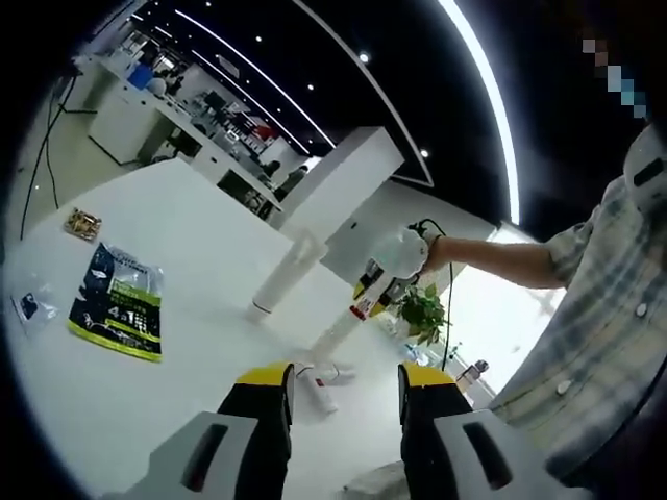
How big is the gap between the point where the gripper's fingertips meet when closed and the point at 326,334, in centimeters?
31.7

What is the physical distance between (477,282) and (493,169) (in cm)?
138.8

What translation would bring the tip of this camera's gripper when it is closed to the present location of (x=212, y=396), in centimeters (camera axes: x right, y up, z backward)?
(-13.7, -9.0, -4.8)

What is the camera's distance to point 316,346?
424 millimetres

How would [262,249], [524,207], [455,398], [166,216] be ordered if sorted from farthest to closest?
1. [524,207]
2. [262,249]
3. [166,216]
4. [455,398]

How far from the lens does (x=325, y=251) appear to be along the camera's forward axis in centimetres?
37.2

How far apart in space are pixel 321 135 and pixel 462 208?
3766mm

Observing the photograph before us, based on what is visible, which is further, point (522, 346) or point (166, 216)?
point (522, 346)

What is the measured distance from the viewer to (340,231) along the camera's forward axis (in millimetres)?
3935

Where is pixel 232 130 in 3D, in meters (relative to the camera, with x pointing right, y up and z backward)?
(-2.363, 2.853, -3.644)

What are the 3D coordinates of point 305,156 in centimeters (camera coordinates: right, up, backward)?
(-96.4, 275.8, -513.4)

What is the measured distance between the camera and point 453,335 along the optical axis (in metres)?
2.16

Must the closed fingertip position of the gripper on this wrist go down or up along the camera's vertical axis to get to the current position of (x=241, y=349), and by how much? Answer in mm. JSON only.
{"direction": "down", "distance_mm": 72}

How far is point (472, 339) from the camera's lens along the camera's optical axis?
2.02m

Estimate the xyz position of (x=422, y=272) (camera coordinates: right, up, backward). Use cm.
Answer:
(13.3, -1.4, -35.5)

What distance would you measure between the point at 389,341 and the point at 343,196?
7.561ft

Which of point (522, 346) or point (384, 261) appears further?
point (522, 346)

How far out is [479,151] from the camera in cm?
194.7

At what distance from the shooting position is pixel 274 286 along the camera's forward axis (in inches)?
13.69

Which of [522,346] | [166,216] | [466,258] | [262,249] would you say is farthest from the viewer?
[522,346]

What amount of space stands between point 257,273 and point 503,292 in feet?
8.42

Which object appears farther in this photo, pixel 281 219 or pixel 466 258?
pixel 281 219

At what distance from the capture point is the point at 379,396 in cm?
45.8

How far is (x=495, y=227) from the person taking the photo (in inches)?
94.53

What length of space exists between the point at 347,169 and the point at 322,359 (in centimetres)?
272.3

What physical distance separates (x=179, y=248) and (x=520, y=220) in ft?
9.62

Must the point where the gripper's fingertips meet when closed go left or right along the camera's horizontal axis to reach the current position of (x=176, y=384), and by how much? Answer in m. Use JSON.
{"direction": "left", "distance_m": 0.163}
